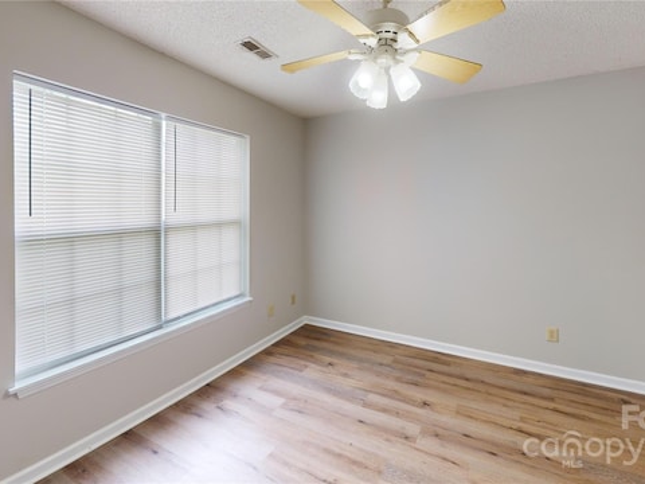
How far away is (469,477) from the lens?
1.73 m

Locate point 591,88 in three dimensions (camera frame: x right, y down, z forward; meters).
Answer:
(2.13, -1.21, 2.55)

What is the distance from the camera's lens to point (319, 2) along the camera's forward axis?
4.19 feet

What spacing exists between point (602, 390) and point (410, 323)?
1.59 metres

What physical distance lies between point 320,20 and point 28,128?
1655 mm

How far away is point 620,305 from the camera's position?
2530 mm

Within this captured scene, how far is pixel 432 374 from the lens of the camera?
111 inches

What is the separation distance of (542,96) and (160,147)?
3.09 m

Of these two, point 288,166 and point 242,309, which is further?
point 288,166

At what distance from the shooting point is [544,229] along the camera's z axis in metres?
2.77

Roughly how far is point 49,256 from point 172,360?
108 cm

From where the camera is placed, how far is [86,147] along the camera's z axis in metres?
1.99

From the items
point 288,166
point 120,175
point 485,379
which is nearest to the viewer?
point 120,175

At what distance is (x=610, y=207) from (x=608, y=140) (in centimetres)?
52

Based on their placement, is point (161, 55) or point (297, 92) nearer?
point (161, 55)

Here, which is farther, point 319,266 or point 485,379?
point 319,266

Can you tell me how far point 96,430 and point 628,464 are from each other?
10.0 feet

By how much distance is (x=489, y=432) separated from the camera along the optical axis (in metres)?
2.08

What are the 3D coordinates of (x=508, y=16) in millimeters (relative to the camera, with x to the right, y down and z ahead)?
(1036, -1249, 1802)

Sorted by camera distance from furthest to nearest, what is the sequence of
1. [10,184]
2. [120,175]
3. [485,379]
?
[485,379] → [120,175] → [10,184]

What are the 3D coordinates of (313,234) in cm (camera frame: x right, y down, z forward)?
(-10, -9, 401)

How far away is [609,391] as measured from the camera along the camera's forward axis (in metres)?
2.51

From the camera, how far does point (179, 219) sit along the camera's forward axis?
2.61 m
